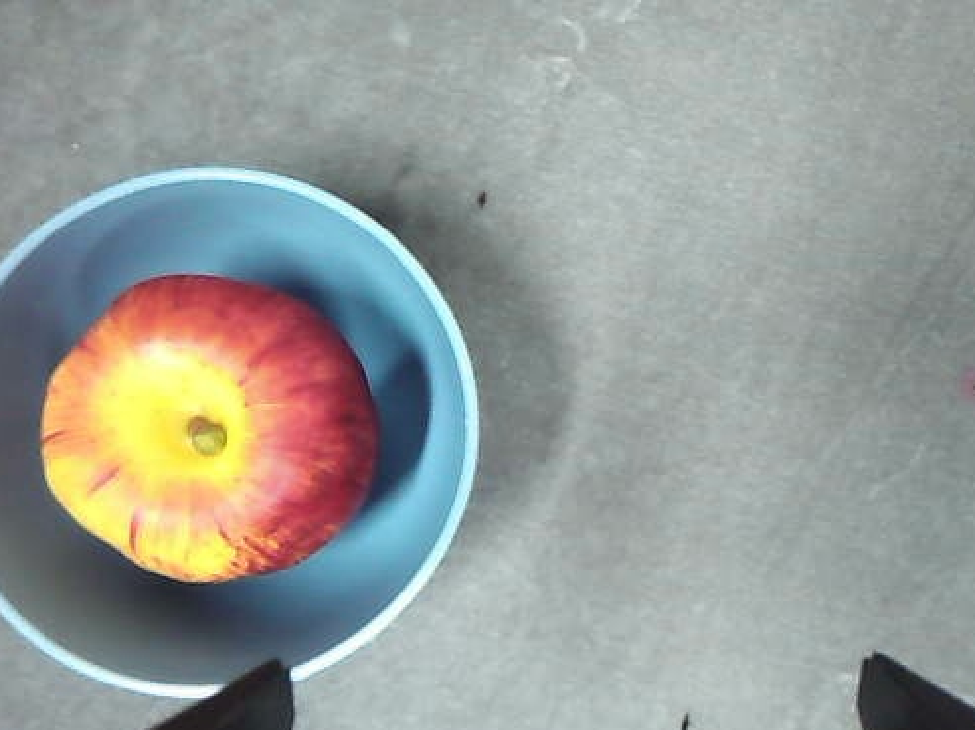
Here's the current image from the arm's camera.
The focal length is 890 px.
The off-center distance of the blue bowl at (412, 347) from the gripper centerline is 4.4 centimetres left.
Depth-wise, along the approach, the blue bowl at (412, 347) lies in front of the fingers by 12.4 centimetres.
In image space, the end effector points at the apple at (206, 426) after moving up.
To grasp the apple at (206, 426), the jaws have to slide left.
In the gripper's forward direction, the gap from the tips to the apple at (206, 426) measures 8.1 centimetres.
